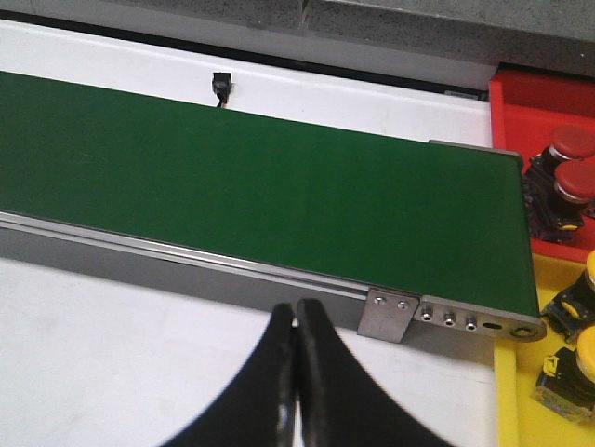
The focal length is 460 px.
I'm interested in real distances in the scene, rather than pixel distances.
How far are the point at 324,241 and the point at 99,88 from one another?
25.8 cm

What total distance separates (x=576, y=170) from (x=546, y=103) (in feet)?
0.636

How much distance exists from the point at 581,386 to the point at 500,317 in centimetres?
6.4

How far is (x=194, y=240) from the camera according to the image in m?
0.321

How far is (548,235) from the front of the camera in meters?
0.386

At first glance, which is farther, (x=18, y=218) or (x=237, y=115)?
(x=237, y=115)

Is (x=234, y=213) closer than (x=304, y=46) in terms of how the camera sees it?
Yes

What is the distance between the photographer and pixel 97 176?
0.354 m

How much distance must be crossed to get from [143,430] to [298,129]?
0.255m

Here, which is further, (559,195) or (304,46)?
(304,46)

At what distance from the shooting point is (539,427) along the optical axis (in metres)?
0.314

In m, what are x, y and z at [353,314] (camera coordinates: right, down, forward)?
(0.043, 0.074, 0.336)

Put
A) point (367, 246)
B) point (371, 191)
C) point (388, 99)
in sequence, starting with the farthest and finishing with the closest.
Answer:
point (388, 99)
point (371, 191)
point (367, 246)

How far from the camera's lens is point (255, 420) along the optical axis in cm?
6.6

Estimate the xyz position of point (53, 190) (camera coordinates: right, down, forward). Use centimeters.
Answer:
(-18.0, -1.7, 34.4)

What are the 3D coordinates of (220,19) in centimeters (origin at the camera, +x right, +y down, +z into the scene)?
(-8.6, -22.5, 53.6)

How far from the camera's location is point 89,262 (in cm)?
36.1

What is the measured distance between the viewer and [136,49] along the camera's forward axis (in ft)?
1.919

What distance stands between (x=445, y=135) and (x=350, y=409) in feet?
1.550

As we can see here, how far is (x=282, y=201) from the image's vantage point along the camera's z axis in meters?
0.346

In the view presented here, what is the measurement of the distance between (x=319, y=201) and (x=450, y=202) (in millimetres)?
100

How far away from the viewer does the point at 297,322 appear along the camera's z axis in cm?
10.1

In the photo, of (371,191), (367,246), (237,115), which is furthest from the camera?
(237,115)
